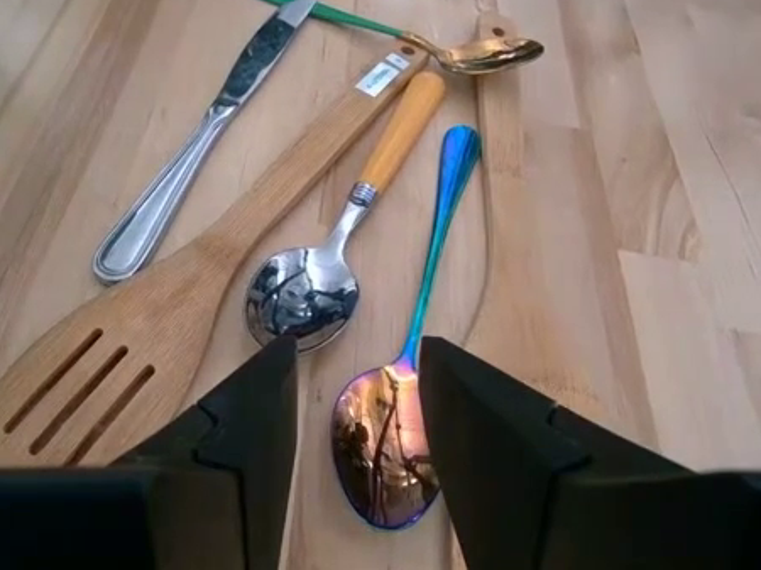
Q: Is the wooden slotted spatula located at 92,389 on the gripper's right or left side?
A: left
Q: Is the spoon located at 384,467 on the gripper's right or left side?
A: right
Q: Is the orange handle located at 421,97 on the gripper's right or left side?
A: right
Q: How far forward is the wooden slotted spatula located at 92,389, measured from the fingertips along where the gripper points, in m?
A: ~0.065 meters
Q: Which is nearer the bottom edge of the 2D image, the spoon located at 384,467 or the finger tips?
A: the spoon located at 384,467
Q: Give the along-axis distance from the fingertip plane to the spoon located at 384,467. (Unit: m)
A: ~0.046 meters
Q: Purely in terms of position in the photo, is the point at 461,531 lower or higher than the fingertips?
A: lower
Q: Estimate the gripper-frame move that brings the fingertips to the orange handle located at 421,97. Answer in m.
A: right by 0.046 meters, then up by 0.043 meters, then forward by 0.202 meters
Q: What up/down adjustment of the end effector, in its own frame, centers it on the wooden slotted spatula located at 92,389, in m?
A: down by 0.047 meters
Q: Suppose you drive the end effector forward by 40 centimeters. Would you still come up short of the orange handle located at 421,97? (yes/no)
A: no
